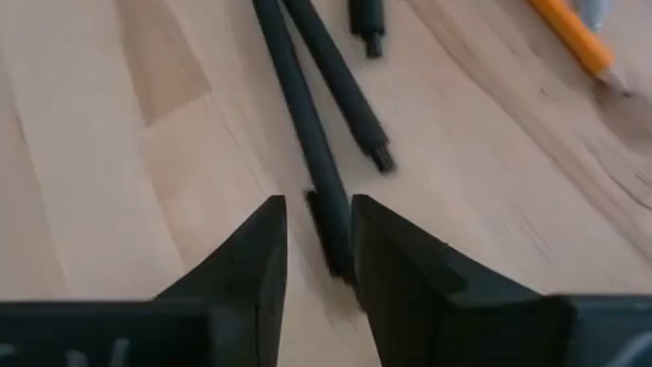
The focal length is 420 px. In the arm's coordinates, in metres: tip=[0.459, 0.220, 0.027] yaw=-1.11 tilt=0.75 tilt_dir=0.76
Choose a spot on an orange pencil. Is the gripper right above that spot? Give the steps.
Orange pencil: pixel (594, 55)
Going straight down, the gripper lands at: (341, 226)
Offset right in the picture: about 0.087 m
Offset up in the picture: about 0.054 m
Picture right, in the arm's axes = (cos(yaw), sin(yaw)) = (cos(-1.11), sin(-1.11)) = (0.445, -0.896)
Picture up, in the arm's axes = (-sin(yaw), cos(yaw)) = (0.896, 0.445)
Move = offset right * picture right + offset up * picture up = 0.087 * (0.445, -0.896) + 0.054 * (0.896, 0.445) = (0.087, -0.054) m
Target = tip + move = (0.459, 0.220) + (0.087, -0.054) = (0.546, 0.166) m
Distance to move = sqrt(0.087^2 + (-0.054)^2) = 0.102 m
Lined up (within 0.02 m)? 0.102 >= 0.02, so no
